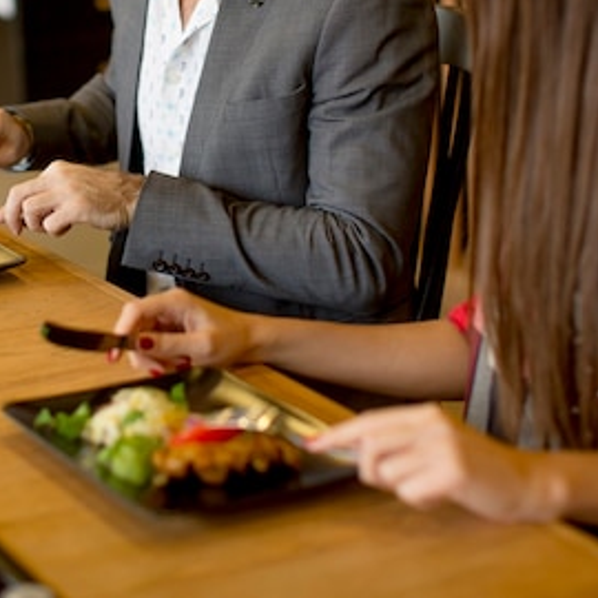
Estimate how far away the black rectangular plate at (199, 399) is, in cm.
154.7
